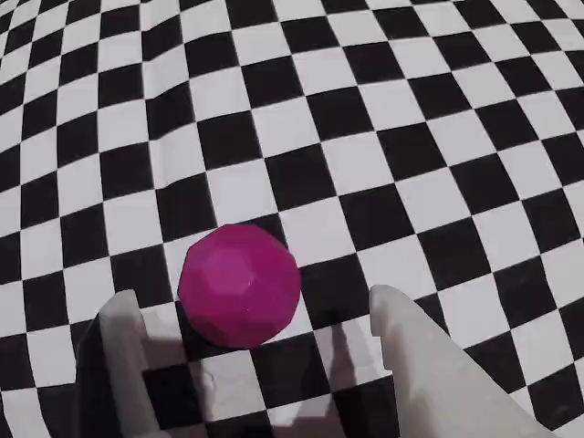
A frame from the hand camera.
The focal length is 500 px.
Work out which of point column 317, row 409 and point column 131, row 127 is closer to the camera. point column 317, row 409
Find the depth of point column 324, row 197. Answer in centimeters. 16.4 centimetres
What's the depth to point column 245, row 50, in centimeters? 18.5 centimetres
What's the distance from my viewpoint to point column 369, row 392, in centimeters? 14.1 centimetres
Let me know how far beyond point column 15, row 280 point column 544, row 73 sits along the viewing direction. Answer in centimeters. 3.8 centimetres
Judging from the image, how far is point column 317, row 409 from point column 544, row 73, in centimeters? 15.9 centimetres
